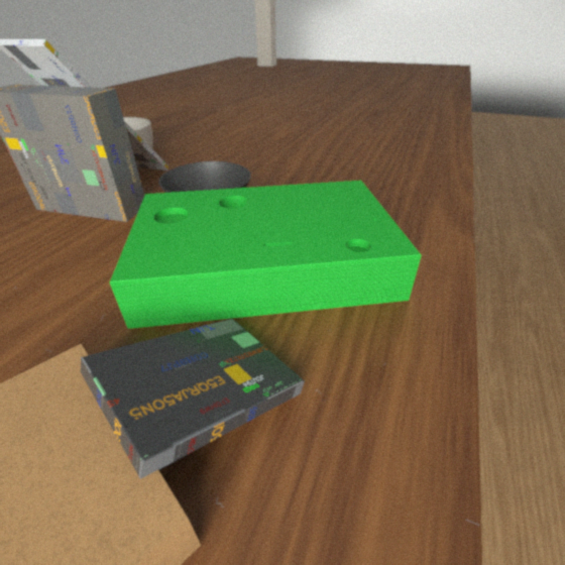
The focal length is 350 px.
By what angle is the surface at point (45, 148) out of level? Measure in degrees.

90

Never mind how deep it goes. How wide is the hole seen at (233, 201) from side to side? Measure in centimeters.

2.7

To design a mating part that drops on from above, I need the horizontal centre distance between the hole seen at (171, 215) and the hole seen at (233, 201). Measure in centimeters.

5.7

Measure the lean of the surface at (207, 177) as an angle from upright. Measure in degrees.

36

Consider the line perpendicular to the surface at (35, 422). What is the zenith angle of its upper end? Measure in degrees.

0

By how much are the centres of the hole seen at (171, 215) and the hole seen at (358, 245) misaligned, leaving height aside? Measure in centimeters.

16.0

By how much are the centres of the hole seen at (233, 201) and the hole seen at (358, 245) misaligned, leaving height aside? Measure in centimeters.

12.6

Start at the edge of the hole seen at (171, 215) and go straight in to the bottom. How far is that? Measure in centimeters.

0.6

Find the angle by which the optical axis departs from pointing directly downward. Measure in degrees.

52

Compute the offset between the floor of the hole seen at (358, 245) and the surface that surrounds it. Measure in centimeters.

0.6

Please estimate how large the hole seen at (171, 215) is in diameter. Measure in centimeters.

2.9

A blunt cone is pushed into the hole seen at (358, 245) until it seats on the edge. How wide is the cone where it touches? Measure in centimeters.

1.9

